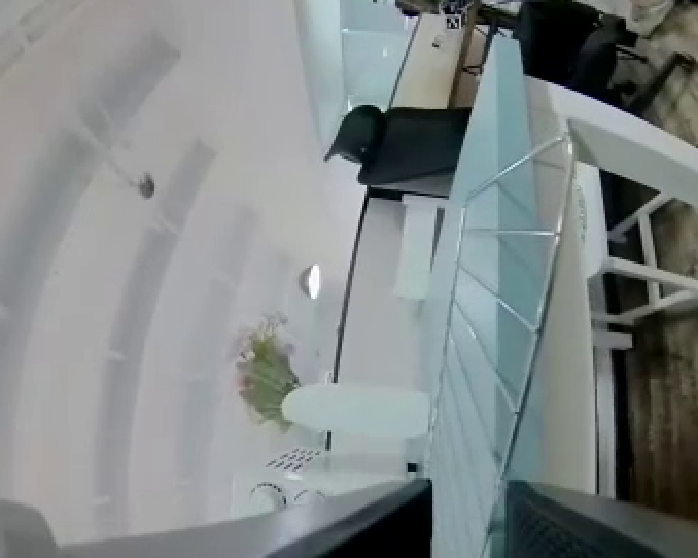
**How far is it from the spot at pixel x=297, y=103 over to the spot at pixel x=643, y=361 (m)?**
The spot at pixel x=297, y=103 and the spot at pixel x=643, y=361 are 3.751 metres apart.

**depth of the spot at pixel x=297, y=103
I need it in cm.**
The estimated depth of the spot at pixel x=297, y=103 from the camera is 337.3 centimetres.

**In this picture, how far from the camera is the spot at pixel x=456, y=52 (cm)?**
The estimated depth of the spot at pixel x=456, y=52 from the camera is 133.5 centimetres.

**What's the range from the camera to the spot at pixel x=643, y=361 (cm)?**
The spot at pixel x=643, y=361 is at a depth of 64.5 centimetres.

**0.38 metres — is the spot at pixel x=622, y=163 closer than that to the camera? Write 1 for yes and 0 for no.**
1

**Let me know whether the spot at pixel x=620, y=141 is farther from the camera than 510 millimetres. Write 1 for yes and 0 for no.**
0

